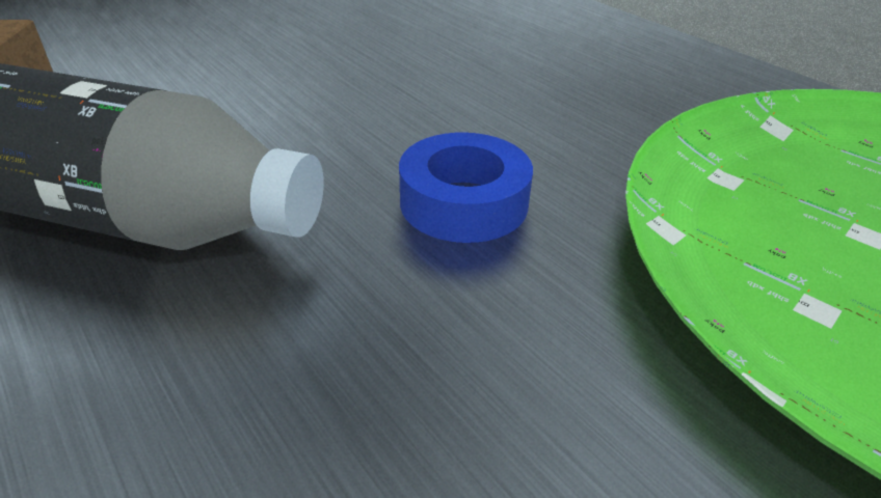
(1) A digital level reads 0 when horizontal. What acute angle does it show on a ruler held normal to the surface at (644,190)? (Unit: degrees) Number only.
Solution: 64
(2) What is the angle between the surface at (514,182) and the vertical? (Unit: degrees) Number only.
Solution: 90
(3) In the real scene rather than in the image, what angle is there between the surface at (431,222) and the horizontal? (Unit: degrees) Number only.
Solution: 90
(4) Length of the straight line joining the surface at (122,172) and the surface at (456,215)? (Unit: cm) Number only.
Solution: 11.8
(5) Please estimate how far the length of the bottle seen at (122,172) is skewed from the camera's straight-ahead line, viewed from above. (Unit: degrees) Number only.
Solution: 74
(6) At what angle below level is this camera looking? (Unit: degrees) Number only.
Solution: 39
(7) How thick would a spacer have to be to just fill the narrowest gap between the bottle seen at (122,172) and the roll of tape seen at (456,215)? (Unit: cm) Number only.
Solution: 3.3
